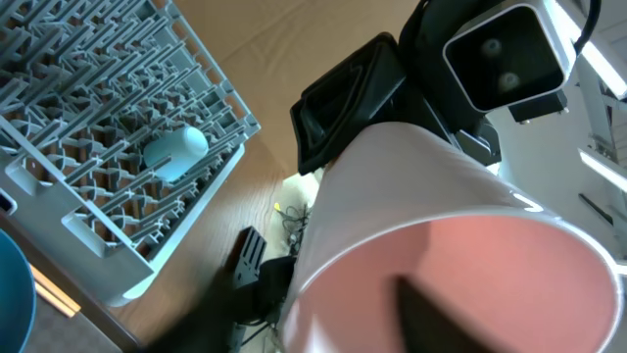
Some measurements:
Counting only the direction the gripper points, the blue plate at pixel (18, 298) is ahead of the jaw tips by 0.147 meters.
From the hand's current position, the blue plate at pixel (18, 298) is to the left.
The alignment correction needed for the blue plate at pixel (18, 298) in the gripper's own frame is 0.283 meters to the left and 0.164 meters down.
